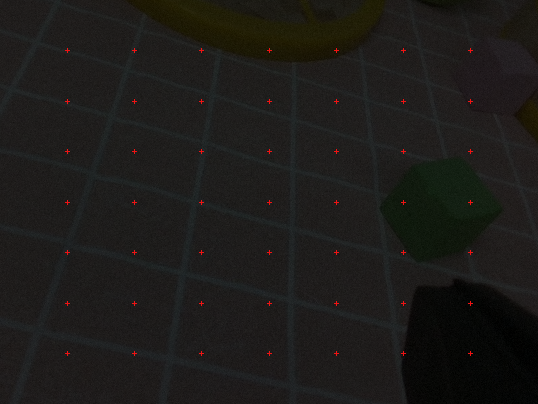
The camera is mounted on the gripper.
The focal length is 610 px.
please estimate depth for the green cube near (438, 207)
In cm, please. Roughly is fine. About 27 centimeters.
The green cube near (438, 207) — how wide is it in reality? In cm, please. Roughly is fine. About 5 centimeters across.
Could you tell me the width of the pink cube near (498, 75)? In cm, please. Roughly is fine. 5 centimeters
